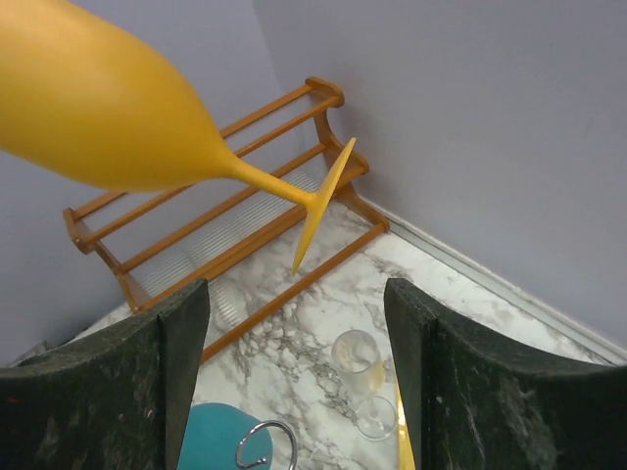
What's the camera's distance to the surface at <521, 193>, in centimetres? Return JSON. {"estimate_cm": 56.0}
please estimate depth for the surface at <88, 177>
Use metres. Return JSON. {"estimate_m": 0.180}
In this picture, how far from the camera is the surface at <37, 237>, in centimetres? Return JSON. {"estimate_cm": 73.9}
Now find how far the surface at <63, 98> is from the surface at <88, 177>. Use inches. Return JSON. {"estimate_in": 1.5}
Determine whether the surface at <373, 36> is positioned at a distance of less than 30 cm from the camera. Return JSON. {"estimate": false}
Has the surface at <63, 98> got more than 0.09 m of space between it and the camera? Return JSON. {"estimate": true}
